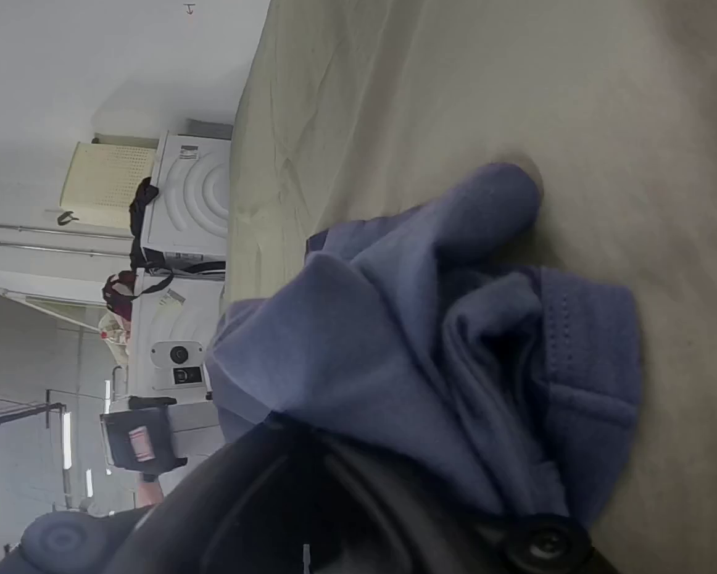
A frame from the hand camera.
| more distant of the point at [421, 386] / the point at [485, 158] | point at [485, 158] |
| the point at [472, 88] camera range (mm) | 89 |
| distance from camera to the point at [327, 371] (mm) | 74 |
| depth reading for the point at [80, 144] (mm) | 1251 |
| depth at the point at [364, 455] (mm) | 73 |
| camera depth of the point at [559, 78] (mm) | 63 |
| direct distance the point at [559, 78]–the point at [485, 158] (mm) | 31 |
